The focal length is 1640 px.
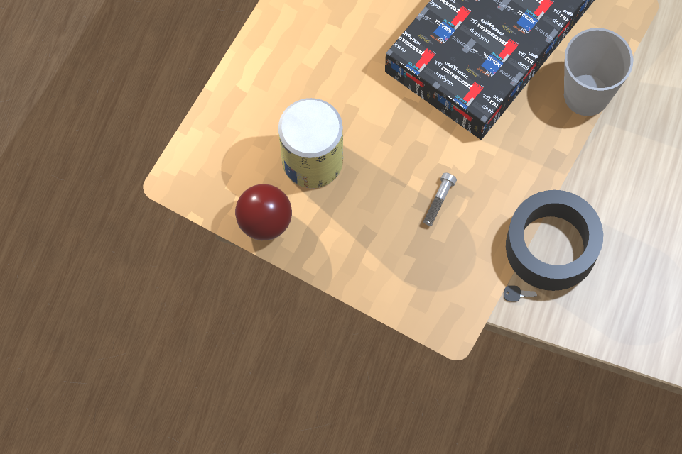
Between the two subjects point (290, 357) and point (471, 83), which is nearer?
point (471, 83)

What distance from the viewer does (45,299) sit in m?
2.648

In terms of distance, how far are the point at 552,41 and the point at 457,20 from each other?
118 mm

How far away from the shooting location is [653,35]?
2.031 metres

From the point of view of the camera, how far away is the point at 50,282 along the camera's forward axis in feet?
8.718

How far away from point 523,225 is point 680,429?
80.9 cm

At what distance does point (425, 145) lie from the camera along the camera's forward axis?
198.7 centimetres

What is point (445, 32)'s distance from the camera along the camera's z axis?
197.2cm

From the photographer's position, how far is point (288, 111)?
1.883m

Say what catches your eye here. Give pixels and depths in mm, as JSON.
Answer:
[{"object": "can", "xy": [311, 142], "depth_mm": 1870}, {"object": "ball", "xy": [263, 212], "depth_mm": 1892}]

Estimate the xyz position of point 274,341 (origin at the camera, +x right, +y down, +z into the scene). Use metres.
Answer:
(-0.106, 0.184, 2.623)

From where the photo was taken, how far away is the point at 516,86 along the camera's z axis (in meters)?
1.962

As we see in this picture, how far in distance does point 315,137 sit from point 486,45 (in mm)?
252

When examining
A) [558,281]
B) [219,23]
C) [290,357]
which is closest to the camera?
[558,281]

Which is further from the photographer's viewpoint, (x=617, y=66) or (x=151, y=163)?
(x=151, y=163)

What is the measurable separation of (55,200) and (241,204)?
0.873 metres

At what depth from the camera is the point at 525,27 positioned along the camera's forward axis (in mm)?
1974

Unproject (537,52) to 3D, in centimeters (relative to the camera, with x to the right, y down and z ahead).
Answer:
(23.5, -20.9, 196.3)
